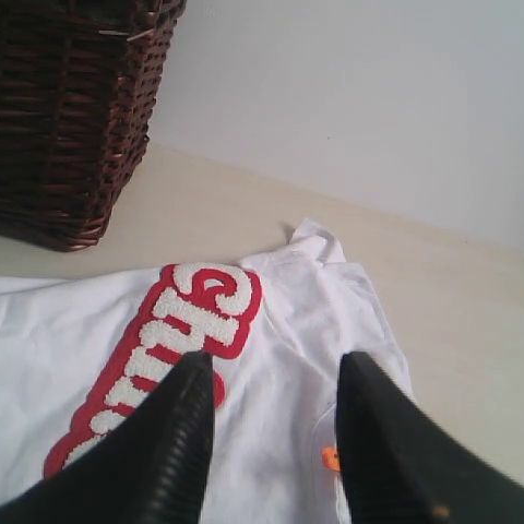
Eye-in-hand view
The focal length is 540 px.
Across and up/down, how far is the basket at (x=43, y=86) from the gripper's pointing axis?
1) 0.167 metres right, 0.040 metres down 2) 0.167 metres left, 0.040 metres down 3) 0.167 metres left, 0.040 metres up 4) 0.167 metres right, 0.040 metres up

3

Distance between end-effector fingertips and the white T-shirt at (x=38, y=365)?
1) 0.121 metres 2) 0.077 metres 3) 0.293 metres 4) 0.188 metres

3

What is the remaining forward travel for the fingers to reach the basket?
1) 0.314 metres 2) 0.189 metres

1

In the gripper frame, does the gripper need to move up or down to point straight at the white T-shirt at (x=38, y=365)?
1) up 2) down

2

